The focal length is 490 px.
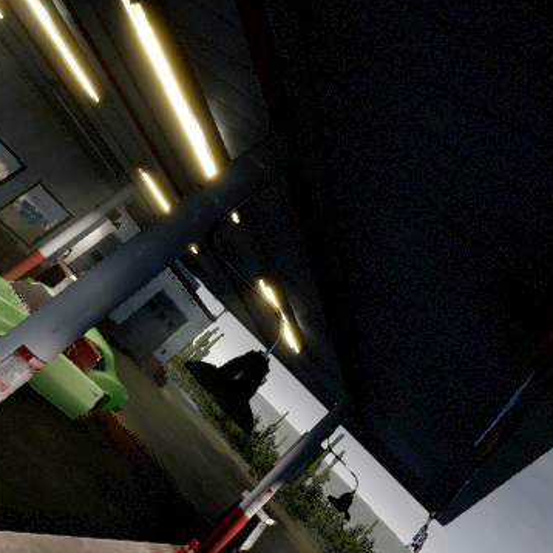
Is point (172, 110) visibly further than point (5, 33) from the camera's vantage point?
No

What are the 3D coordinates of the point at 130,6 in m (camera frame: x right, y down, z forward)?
(-1.14, -2.16, 4.00)

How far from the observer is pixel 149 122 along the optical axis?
6.75 m

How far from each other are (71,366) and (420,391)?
243 inches

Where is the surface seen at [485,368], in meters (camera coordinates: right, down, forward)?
(1.71, 0.74, 3.87)

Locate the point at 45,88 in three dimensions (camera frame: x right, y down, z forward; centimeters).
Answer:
(-580, -482, 1310)

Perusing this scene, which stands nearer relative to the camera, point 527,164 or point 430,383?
point 527,164

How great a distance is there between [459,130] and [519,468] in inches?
121

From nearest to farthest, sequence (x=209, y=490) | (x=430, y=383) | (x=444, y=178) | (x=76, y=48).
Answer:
(x=444, y=178) → (x=430, y=383) → (x=76, y=48) → (x=209, y=490)

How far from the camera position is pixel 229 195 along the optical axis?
3171 mm

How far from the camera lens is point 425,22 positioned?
6.40ft

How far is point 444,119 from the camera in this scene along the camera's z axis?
226cm

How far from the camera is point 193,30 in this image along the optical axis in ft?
12.5

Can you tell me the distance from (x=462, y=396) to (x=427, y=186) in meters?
2.81

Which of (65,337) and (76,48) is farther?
(76,48)

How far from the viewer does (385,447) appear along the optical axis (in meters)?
11.3

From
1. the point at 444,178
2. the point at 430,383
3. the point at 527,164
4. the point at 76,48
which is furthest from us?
the point at 76,48

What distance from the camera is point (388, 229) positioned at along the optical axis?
3533mm

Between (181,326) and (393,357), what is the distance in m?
21.0

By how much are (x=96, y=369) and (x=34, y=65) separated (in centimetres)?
779

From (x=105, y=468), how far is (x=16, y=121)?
908 centimetres

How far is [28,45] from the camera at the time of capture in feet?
36.7

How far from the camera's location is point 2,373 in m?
2.86
